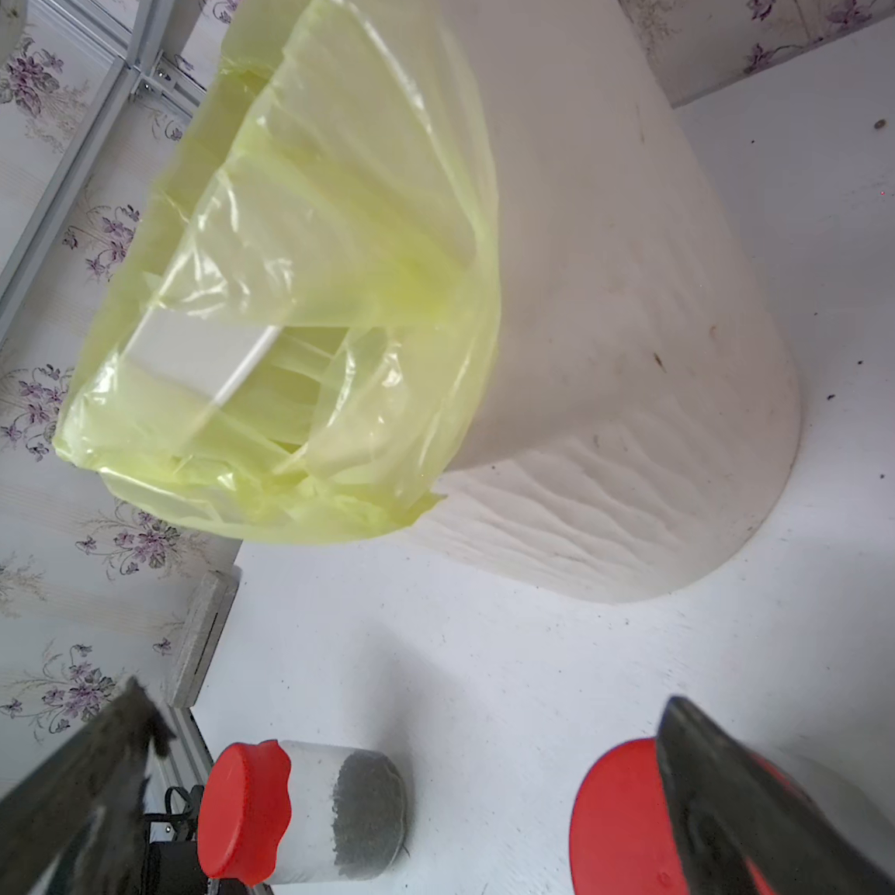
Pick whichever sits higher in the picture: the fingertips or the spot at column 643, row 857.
The fingertips are higher in the picture.
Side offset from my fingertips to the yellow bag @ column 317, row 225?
Best guess: 18 mm to the left.
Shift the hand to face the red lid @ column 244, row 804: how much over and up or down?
Shift it 92 mm to the left and 235 mm down.
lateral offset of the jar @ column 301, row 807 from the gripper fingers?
It's 61 mm to the left.
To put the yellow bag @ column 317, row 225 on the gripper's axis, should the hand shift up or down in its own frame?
For pointing at the yellow bag @ column 317, row 225, the required vertical shift in gripper coordinates is up.
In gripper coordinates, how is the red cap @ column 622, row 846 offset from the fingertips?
The fingertips will meet the red cap @ column 622, row 846 after a gripper-frame move of 66 mm to the right, 85 mm down and 25 mm forward.
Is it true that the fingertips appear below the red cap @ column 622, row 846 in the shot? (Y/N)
N.
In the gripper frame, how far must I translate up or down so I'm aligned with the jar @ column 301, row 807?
About 252 mm down.
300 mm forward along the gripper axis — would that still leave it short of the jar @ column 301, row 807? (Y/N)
N.
